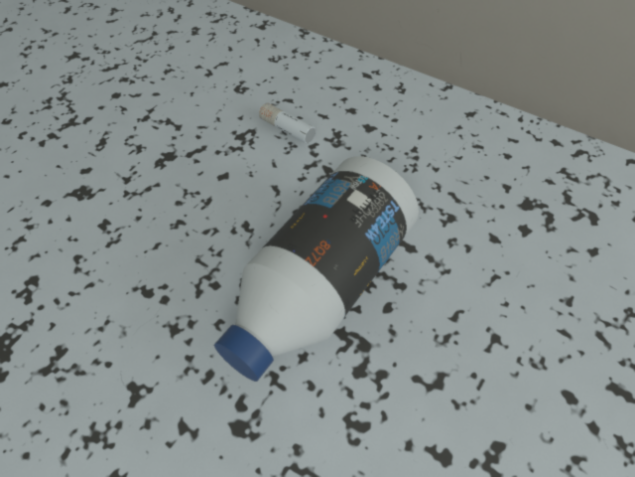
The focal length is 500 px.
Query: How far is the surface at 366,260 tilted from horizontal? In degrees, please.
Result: 62°
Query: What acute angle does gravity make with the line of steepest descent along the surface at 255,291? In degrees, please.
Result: 51°
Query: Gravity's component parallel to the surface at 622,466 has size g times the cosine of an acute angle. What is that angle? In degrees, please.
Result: 90°
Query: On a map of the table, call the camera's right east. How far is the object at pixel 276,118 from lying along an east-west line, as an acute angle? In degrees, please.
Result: 39°
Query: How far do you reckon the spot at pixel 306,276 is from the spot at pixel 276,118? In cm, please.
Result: 19.0 cm
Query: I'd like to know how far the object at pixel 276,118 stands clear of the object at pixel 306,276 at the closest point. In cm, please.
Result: 6.9 cm
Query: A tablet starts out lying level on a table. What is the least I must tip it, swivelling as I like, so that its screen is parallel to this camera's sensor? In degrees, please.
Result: 36°
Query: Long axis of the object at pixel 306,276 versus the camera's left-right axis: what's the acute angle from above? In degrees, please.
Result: 55°
